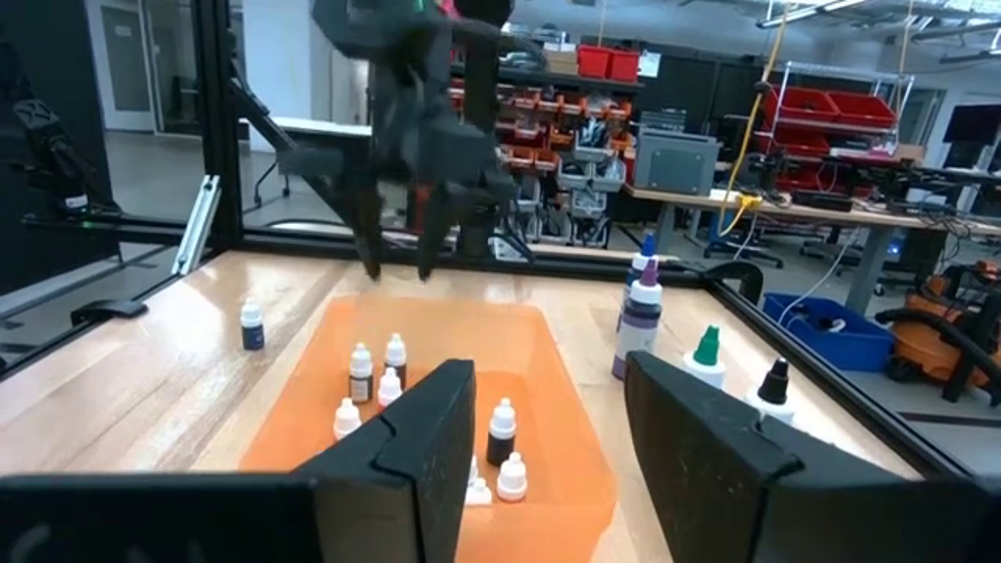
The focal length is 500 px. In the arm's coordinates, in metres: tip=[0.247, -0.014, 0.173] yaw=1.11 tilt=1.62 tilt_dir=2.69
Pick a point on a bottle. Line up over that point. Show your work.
Bottle: pixel (642, 311)
Going straight down, the gripper lands: below the picture
Offset right in the picture ~ 0.127 m
Offset up in the picture ~ 0.342 m
Picture right, in the arm's axes = (cos(yaw), sin(yaw)) = (cos(1.11), sin(1.11)) = (0.445, 0.896)
Picture up, in the arm's axes = (-sin(yaw), cos(yaw)) = (-0.896, 0.445)
Move = offset right * picture right + offset up * picture up = 0.127 * (0.445, 0.896) + 0.342 * (-0.896, 0.445) = (-0.250, 0.266) m
Goal = tip + move = (0.247, -0.014) + (-0.250, 0.266) = (-0.003, 0.252) m
Length of the move = sqrt((-0.250)**2 + 0.266**2) = 0.365 m
Lined up already (within 0.02 m)? 0.365 >= 0.02, so no
